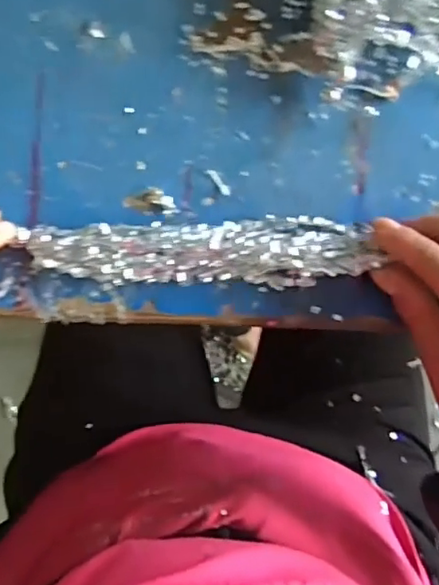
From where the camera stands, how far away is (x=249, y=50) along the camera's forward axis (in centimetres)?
30.6

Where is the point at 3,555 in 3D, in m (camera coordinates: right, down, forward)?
(-0.159, 0.193, 0.399)

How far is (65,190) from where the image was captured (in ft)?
0.990

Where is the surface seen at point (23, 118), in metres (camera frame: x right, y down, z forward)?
(-0.108, -0.096, 0.299)

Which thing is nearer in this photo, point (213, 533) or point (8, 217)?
point (8, 217)

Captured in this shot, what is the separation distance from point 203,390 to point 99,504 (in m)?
0.185

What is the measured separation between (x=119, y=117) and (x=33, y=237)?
0.081 meters

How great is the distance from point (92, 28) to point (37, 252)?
125 mm

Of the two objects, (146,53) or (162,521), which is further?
(162,521)

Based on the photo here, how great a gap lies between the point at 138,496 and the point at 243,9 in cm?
30.0

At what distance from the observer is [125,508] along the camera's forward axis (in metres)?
0.358

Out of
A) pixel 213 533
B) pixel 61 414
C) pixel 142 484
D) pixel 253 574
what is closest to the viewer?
pixel 253 574

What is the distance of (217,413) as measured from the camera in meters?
0.526

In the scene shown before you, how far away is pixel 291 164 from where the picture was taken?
307 mm

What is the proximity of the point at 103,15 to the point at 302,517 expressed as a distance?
12.30 inches

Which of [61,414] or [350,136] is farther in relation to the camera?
[61,414]

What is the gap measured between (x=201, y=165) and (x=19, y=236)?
0.105 m

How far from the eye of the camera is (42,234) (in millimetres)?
288

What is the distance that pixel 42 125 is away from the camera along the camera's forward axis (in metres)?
0.300

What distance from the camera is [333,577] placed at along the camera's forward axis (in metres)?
0.302

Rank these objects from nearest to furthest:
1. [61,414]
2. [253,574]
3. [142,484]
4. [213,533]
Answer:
[253,574], [213,533], [142,484], [61,414]

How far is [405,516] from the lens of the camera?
43.2cm

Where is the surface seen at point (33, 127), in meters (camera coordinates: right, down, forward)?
(-0.103, -0.091, 0.300)
